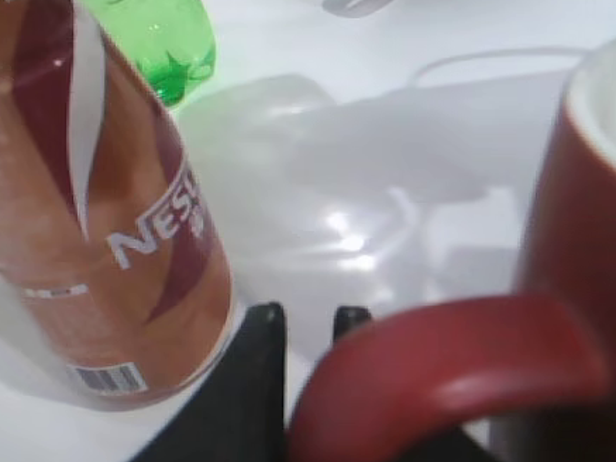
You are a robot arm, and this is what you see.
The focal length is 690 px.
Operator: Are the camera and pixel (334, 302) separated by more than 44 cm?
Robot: No
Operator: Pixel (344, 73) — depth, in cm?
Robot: 32.1
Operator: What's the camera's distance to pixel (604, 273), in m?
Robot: 0.072
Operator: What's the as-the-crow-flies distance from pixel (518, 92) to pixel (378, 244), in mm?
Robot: 101
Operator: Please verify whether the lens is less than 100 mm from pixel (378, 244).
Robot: No
